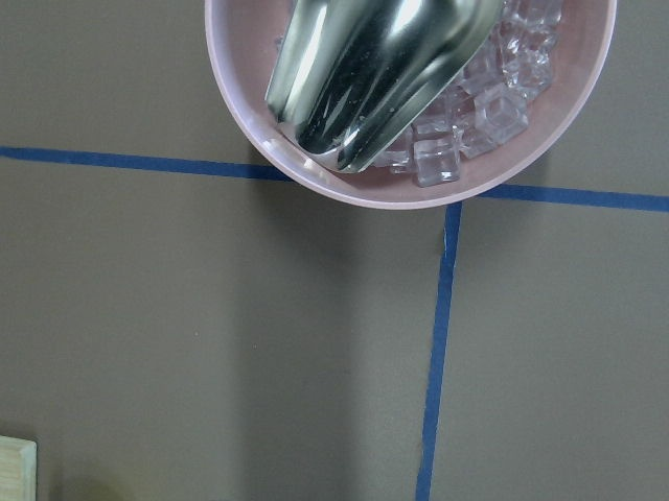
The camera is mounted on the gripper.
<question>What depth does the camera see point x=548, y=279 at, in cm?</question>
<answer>approx. 32.9 cm</answer>
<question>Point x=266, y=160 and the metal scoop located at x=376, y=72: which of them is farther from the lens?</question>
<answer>point x=266, y=160</answer>
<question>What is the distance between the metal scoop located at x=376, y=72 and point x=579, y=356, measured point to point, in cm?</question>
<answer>approx. 23.3 cm</answer>
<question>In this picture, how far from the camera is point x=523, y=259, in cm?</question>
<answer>approx. 33.0 cm</answer>
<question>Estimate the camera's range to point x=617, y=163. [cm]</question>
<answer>approx. 31.8 cm</answer>
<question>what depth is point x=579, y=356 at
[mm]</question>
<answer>approx. 330 mm</answer>
